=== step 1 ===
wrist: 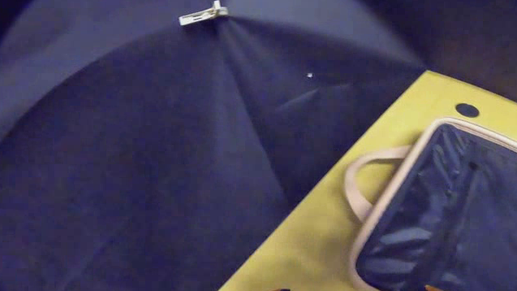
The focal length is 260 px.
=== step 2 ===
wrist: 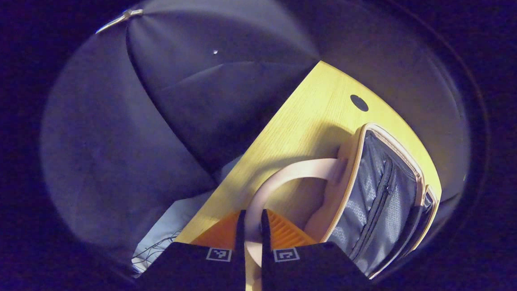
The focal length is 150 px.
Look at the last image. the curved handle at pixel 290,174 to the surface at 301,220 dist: 3.1 inches
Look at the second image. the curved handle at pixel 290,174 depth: 5.6 inches
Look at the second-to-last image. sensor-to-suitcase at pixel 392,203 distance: 10.0 inches
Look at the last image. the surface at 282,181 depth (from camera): 5.5 inches
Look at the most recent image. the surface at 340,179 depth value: 5.4 inches
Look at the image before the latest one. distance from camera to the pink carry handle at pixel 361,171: 13.8 inches
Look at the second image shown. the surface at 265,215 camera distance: 4.8 inches
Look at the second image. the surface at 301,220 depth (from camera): 6.1 inches
